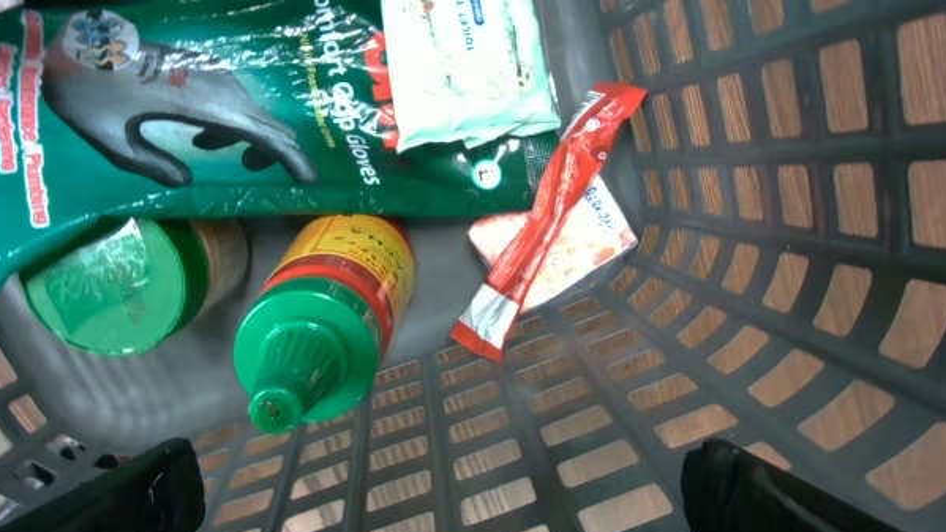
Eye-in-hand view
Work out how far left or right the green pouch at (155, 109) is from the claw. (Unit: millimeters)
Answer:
Close to 124 millimeters to the left.
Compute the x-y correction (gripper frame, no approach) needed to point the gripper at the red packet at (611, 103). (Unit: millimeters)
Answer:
Go 78 millimeters to the right and 43 millimeters up.
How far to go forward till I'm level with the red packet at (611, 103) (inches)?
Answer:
Approximately 7 inches.
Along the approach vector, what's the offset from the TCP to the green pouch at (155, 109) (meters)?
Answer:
Still 0.16 meters.
